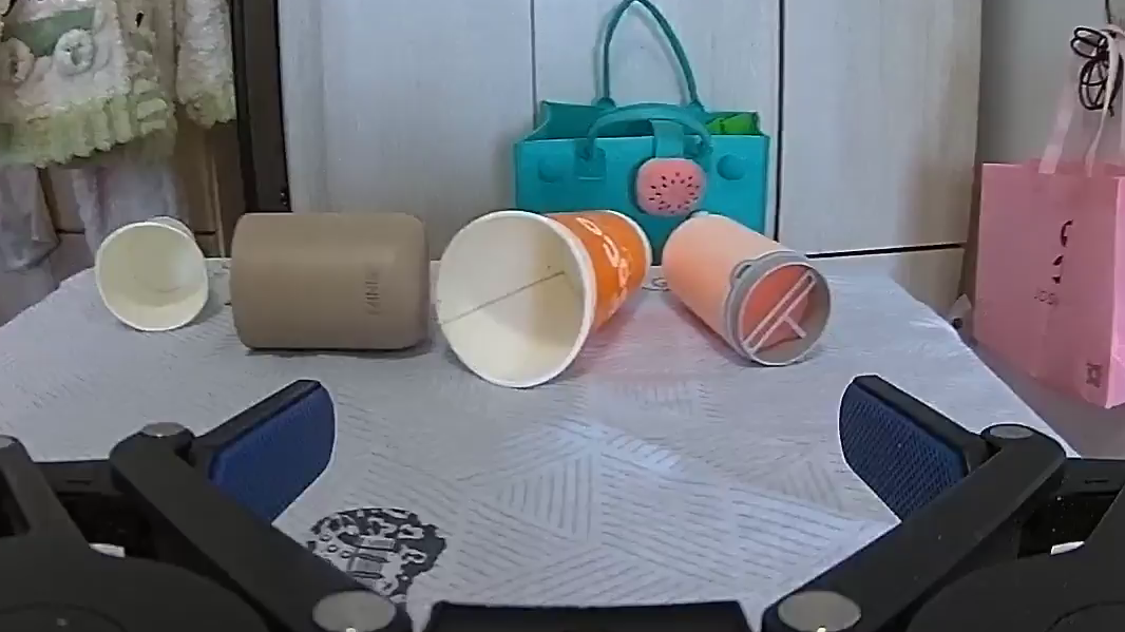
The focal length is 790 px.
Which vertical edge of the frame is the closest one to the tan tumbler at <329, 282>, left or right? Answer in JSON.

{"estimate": "left"}

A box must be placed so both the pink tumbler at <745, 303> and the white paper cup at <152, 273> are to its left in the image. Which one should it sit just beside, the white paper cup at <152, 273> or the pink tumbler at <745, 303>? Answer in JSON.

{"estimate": "the pink tumbler"}

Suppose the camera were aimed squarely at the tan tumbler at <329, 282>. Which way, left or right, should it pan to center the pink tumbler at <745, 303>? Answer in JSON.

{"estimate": "right"}

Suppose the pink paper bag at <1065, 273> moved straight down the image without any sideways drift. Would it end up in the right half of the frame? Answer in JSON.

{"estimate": "yes"}

